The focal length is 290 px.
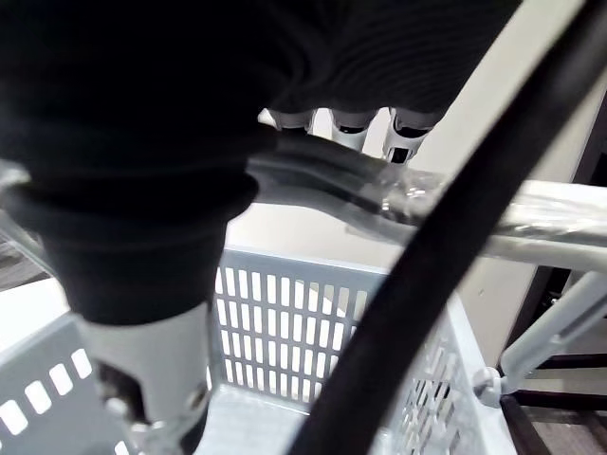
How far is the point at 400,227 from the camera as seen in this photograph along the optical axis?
0.090m

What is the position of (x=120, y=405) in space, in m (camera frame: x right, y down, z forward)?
(-0.045, 0.043, 0.074)

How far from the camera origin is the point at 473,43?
63 mm

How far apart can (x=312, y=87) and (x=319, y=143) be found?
0.085 ft

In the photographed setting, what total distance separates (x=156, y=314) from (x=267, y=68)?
5.7 cm

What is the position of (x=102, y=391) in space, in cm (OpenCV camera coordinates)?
(-5.0, 3.9, 7.3)

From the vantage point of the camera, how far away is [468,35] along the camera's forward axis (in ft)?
0.199

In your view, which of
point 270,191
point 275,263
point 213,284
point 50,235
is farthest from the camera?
point 275,263

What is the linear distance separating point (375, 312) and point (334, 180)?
1.92 inches

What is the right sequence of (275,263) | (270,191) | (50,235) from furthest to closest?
(275,263)
(270,191)
(50,235)

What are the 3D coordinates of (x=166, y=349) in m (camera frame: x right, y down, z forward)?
(-0.032, 0.027, 0.070)

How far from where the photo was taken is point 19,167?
4.9cm

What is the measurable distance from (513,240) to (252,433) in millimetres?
347

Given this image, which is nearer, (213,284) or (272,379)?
(213,284)

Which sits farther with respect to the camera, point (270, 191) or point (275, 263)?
point (275, 263)

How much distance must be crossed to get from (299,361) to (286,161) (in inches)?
11.71

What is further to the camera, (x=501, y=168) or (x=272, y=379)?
(x=272, y=379)

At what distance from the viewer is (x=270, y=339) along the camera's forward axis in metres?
0.334

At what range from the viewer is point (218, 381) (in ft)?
1.228

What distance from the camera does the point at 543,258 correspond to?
0.329 feet

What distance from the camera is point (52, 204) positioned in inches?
2.00

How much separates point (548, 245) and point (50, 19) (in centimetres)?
13.8

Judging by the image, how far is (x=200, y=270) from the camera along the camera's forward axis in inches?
2.60
